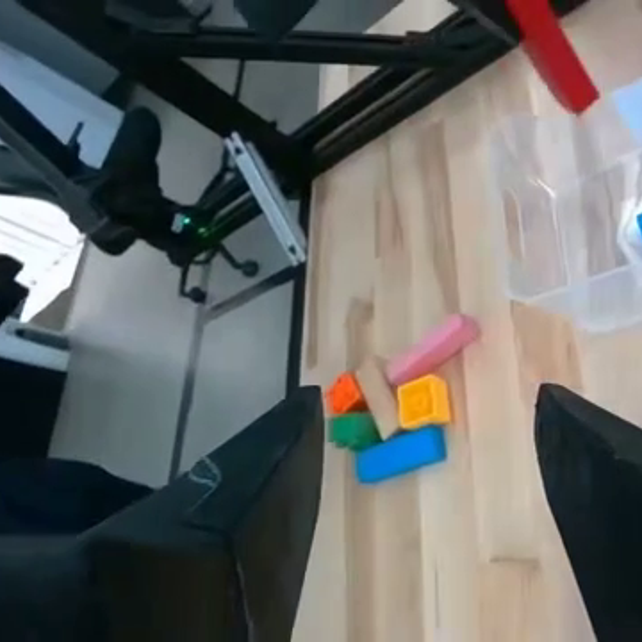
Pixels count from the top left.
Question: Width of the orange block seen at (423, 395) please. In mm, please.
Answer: Around 38 mm across.

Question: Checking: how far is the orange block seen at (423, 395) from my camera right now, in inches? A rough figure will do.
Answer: 17 in or so.

